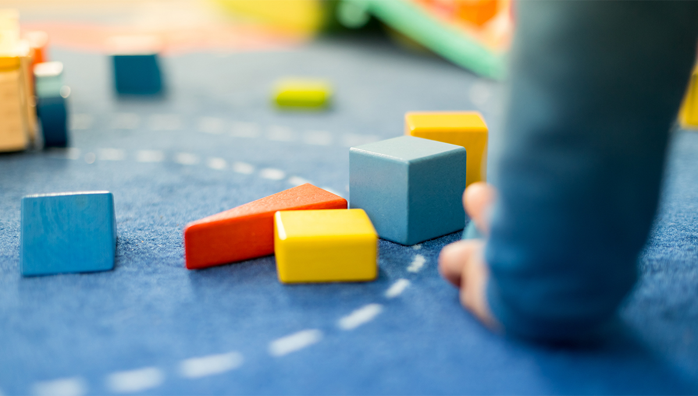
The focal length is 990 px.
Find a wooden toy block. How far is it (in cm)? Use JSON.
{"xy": [248, 226], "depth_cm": 38.4}
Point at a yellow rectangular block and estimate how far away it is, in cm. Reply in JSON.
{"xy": [325, 245], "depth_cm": 36.3}
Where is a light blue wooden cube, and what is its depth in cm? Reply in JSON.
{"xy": [409, 186], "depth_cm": 38.8}
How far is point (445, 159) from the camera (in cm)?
40.2
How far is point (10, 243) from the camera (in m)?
0.407
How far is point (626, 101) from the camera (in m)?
0.299
